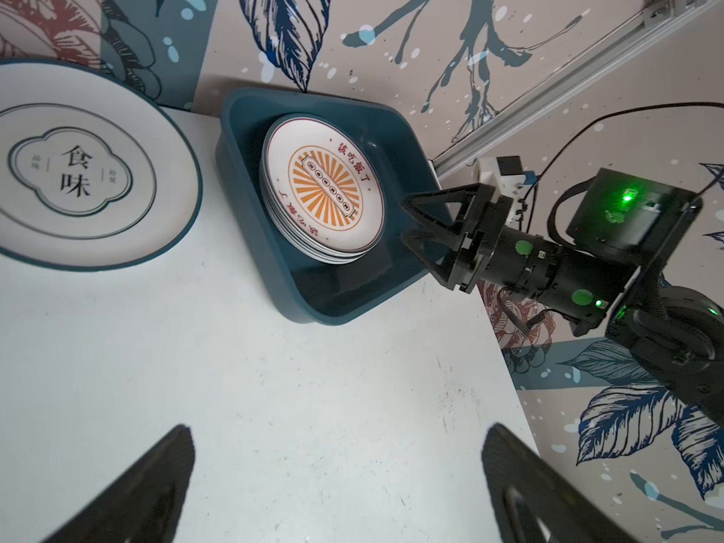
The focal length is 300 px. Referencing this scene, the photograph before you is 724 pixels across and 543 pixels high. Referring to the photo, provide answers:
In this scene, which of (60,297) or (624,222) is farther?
(624,222)

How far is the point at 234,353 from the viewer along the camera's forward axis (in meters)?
0.29

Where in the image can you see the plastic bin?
(250, 233)

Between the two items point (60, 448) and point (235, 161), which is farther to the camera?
point (235, 161)

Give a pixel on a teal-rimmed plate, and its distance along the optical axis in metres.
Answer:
(54,164), 0.227 metres

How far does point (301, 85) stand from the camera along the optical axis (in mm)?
392

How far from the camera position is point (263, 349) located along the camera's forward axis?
1.013 feet

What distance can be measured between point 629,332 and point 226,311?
347 millimetres

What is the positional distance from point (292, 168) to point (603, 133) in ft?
1.80

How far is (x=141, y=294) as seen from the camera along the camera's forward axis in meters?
0.25

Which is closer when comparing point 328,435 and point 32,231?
point 32,231

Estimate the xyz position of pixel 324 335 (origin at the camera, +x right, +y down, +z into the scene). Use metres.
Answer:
(-0.047, 0.072, 0.368)

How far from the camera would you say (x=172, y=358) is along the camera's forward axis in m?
0.25

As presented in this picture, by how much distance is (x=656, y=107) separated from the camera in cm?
50.9

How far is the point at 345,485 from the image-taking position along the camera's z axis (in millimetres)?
330

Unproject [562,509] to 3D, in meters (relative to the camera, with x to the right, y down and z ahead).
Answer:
(0.042, 0.046, 0.069)

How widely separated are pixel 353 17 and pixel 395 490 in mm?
512

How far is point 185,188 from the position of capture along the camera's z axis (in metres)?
0.29

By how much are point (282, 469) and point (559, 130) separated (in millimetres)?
689
